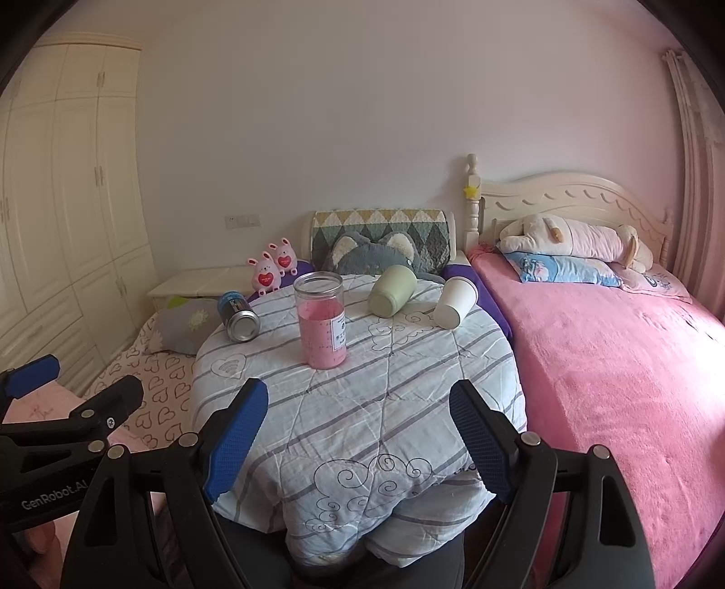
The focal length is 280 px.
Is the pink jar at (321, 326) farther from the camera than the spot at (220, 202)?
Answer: no
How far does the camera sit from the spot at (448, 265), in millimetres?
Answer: Roughly 1219 millimetres from the viewpoint.
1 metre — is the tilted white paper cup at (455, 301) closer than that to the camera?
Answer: yes
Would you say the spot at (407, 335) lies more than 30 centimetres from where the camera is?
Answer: yes
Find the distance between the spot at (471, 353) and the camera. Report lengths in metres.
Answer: I'd say 0.42 metres.
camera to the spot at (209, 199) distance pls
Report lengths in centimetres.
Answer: The camera is 154 centimetres from the spot at (209, 199).
